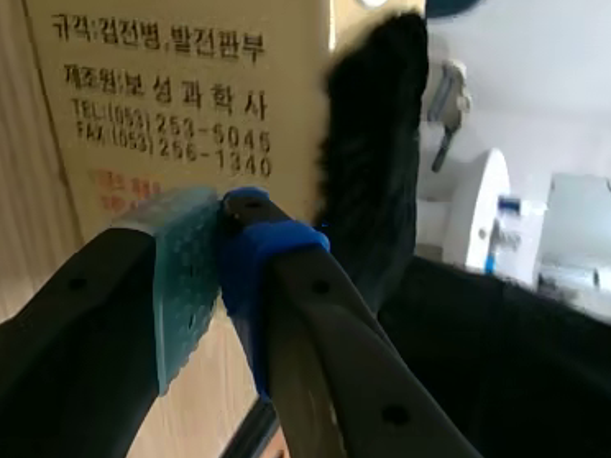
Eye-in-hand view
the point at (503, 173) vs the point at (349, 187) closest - The point at (349, 187).
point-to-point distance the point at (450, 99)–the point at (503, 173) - 37.1 centimeters.
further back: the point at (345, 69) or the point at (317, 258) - The point at (345, 69).
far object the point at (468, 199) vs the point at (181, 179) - The point at (468, 199).
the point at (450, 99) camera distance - 211.5 centimeters.
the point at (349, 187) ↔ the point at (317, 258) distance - 7.7 centimeters.
